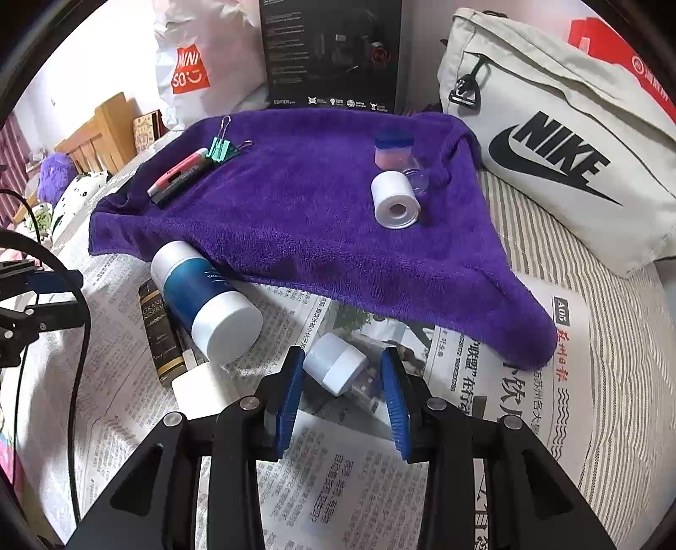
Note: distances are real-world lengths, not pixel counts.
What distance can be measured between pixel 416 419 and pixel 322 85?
41.3 cm

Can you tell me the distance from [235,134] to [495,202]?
0.30 meters

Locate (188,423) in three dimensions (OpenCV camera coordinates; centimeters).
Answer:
(-4.9, 4.3, 6.4)

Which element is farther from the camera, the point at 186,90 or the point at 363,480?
the point at 186,90

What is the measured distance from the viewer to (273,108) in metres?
0.35

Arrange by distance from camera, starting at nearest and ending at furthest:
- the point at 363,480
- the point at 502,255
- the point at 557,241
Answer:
the point at 363,480
the point at 502,255
the point at 557,241

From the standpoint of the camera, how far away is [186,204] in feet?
0.65

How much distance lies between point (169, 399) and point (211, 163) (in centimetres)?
23.1

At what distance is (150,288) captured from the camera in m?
0.14

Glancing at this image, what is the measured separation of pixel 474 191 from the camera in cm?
15.2

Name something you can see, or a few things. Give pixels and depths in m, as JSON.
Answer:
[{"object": "blue-and-white bottle", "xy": [203, 292], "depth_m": 0.111}, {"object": "dark tube", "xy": [160, 330], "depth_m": 0.124}, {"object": "white block", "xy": [198, 387], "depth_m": 0.093}, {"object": "small white jar", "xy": [336, 364], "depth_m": 0.105}]

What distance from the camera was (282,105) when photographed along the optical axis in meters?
0.34

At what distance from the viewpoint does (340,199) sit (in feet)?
0.63

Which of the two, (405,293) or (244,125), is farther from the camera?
(244,125)

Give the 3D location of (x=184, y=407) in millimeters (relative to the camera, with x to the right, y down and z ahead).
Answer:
(-68, 51, 87)

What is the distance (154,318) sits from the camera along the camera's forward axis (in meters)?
0.13

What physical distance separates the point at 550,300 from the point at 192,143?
1.315 feet

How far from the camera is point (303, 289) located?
147mm
